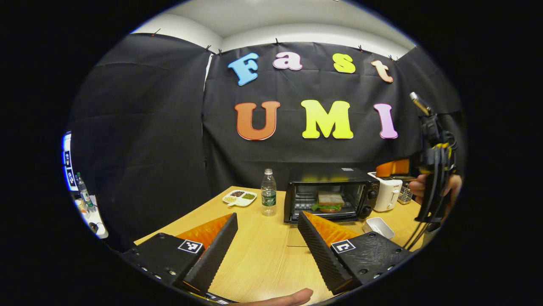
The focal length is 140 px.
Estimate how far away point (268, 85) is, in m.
0.819
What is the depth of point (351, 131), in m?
0.758
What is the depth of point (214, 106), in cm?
86.6
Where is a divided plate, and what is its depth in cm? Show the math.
Pixel: (239, 198)
Opposite edges: (222, 198), (256, 198)
Size in pixels = 256 - 222 = 34 px
Physical size ≈ 16.2 cm
Distance = focal length · physical size / size in pixels = 140 · 16.2 / 34 = 66.7 cm
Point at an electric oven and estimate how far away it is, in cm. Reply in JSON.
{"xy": [330, 195], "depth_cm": 49.9}
